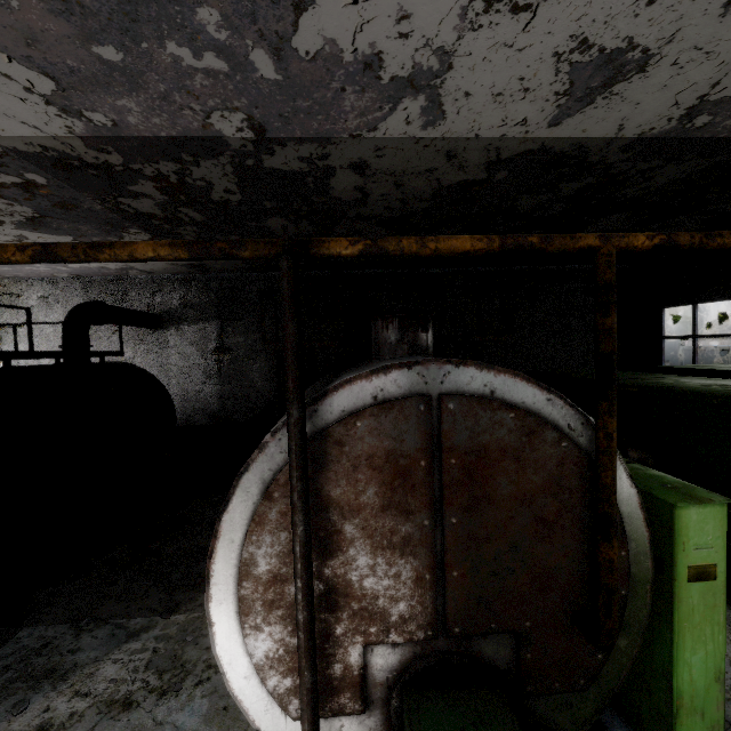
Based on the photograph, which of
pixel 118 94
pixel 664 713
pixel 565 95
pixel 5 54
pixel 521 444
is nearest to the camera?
pixel 521 444

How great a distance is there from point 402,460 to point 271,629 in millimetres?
1639

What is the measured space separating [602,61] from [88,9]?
5.12m

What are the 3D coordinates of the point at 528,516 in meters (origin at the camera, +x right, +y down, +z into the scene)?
(1.29, 1.20, 2.90)

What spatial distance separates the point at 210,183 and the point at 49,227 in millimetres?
4936

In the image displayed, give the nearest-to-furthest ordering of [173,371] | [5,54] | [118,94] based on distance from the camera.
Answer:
[5,54]
[118,94]
[173,371]

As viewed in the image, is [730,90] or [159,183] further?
[159,183]

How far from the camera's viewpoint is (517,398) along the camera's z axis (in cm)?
289

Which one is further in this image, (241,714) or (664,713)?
(241,714)

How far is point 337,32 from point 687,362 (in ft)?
68.9

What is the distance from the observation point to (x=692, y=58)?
4039 mm

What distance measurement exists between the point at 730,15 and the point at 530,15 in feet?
6.42

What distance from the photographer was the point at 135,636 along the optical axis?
16.5 ft

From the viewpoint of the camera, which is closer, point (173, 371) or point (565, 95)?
point (565, 95)

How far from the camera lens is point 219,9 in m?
3.26

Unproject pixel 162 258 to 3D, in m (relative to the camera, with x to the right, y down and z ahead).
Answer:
(-1.27, -0.67, 2.29)

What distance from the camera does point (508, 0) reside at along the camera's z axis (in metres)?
3.28

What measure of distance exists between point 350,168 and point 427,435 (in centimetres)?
522

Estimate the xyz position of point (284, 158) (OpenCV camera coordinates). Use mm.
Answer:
(-1280, -3295, 5809)

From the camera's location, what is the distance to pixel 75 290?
1362 cm

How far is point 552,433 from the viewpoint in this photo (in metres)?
2.88

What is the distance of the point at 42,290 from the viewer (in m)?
13.5

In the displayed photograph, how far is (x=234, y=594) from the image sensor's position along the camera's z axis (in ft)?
9.22
